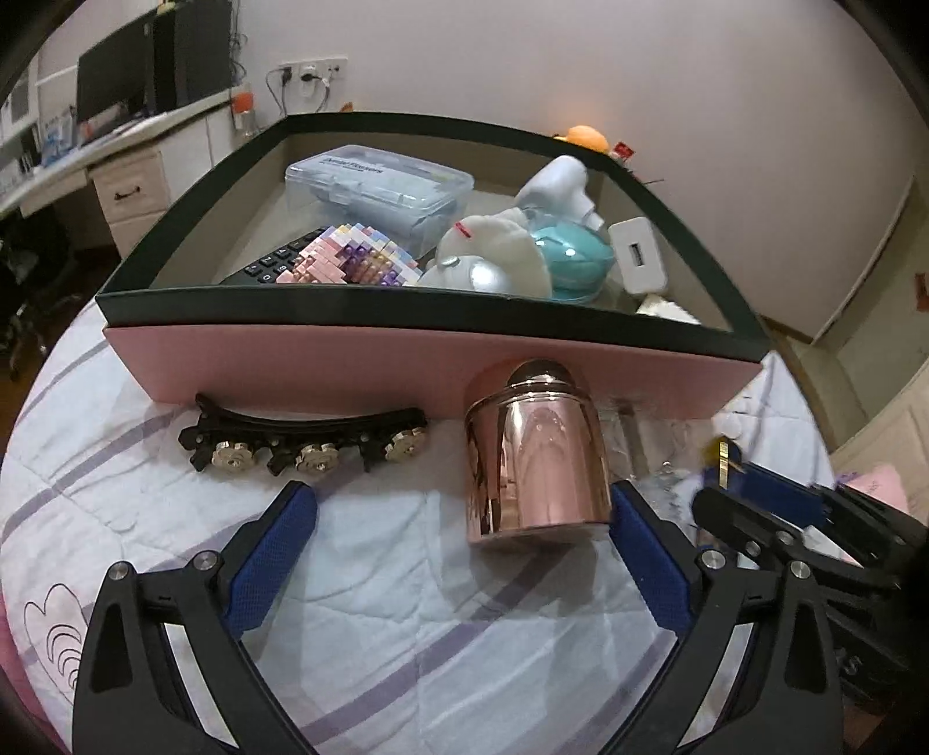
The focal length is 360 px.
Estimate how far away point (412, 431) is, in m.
0.12
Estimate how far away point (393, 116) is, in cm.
22.3
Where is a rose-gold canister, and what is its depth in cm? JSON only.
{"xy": [537, 467], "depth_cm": 9.3}
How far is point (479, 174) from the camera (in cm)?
26.6
